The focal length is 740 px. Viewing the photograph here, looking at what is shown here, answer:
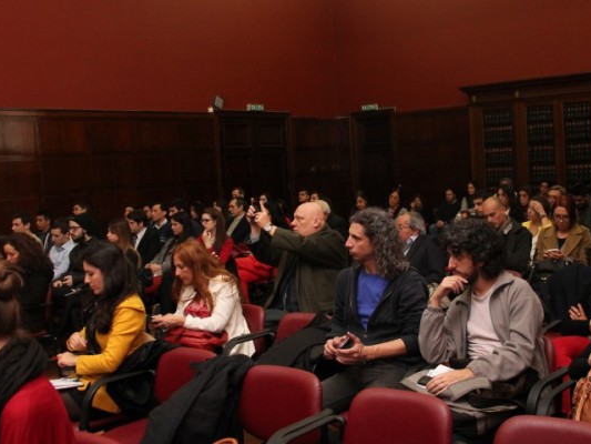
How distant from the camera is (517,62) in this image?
12150 millimetres

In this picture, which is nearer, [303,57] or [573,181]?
[573,181]

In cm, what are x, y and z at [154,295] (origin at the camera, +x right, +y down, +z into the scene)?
(-138, 72, 725)

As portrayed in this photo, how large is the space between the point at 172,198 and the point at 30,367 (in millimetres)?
9889

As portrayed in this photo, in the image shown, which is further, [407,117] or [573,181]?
[407,117]

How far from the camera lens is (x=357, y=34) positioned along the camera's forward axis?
14.2 m

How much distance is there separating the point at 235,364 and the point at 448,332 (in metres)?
0.99

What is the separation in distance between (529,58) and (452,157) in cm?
212

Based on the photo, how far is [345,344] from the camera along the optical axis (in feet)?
11.3

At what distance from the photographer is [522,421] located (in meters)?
2.44

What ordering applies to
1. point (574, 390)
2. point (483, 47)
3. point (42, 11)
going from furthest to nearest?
point (483, 47), point (42, 11), point (574, 390)

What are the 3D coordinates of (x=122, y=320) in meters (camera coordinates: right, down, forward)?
(-0.86, 0.49, 3.69)

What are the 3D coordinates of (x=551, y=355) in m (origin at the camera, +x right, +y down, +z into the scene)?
(1.18, 0.62, 3.35)

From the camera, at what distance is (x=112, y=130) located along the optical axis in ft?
36.9

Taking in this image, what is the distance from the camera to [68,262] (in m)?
7.93

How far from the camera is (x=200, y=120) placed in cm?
1229

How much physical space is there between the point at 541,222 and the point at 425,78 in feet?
24.6

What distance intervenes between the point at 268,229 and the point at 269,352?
4.49ft

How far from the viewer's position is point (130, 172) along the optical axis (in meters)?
11.5

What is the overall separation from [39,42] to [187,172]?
121 inches

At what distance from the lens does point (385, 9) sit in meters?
13.7

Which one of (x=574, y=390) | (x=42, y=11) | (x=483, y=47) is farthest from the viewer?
(x=483, y=47)

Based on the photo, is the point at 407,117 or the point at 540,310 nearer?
the point at 540,310
